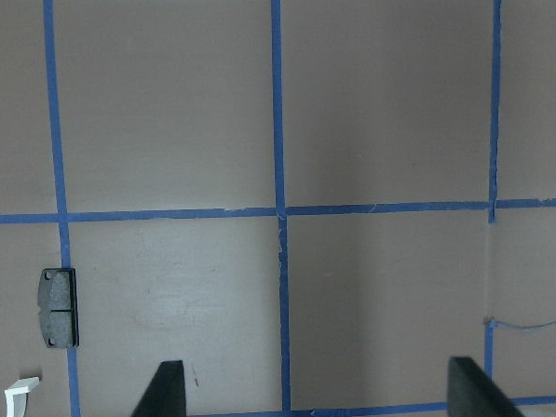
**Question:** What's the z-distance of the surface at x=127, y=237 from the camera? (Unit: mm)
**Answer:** 479 millimetres.

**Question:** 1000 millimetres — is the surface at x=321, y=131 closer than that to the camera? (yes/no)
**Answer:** Yes.

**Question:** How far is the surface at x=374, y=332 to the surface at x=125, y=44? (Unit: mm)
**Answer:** 424 millimetres.

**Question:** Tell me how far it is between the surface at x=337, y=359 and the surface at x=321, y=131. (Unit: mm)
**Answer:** 263 millimetres.

